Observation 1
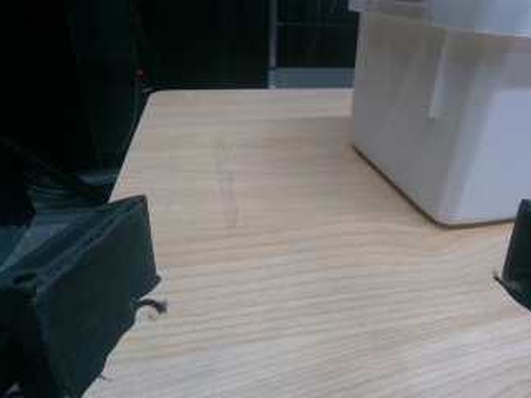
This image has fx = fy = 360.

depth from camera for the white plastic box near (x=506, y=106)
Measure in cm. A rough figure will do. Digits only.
18
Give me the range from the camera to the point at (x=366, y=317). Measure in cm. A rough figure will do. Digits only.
17
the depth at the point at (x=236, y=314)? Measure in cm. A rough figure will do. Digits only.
17
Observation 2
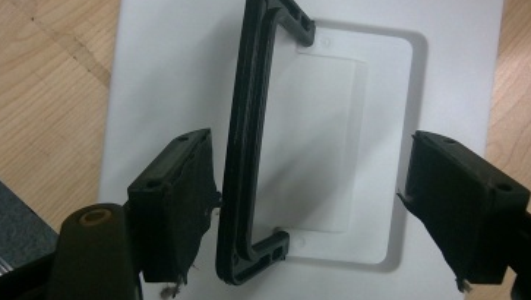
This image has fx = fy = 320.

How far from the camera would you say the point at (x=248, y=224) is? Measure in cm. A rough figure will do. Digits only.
11
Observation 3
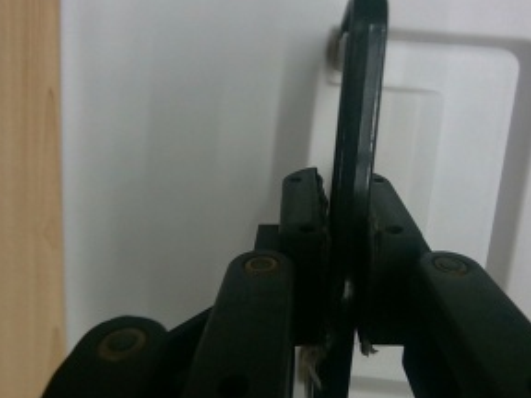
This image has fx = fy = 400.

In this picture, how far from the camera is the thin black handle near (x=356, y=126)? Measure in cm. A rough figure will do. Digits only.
8
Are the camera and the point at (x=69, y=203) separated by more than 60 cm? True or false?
false
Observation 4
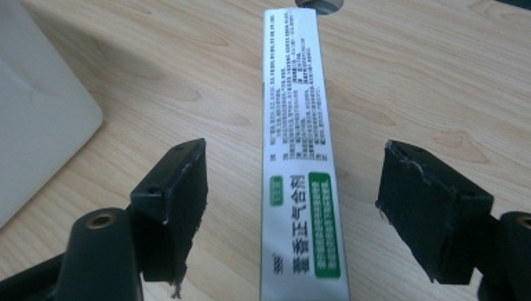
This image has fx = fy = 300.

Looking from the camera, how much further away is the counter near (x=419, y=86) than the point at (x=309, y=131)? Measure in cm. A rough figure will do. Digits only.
13
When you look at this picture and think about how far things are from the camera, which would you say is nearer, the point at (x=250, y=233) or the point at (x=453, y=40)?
point at (x=250, y=233)
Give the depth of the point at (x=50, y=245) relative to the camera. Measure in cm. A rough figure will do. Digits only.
19
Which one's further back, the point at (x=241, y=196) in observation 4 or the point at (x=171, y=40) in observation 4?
point at (x=171, y=40) in observation 4
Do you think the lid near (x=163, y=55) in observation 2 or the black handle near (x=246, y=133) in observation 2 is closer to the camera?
black handle
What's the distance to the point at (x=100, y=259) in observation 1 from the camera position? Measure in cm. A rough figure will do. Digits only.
7
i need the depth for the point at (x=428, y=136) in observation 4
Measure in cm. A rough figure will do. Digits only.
22
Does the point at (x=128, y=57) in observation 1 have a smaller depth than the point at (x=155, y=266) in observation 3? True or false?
false
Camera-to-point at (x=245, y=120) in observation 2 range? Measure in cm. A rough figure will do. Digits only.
10
